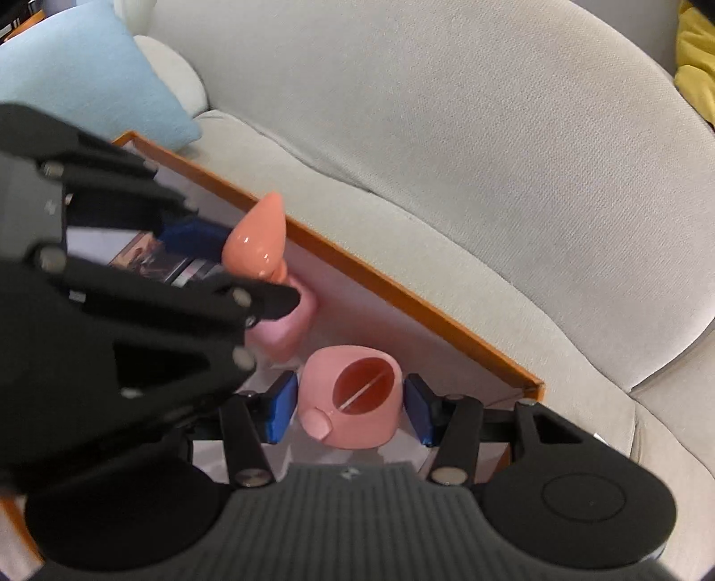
**Question:** How wide should I open the fingers to get around the pink bottle at (x=351, y=388)? A rough figure will do. Reply in plain English.
**Answer:** It measures about 42mm.

**Question:** Need depth of the pink bottle at (x=351, y=388) from the camera. A rough figure will do. Reply in plain English.
**Answer:** Around 130mm.

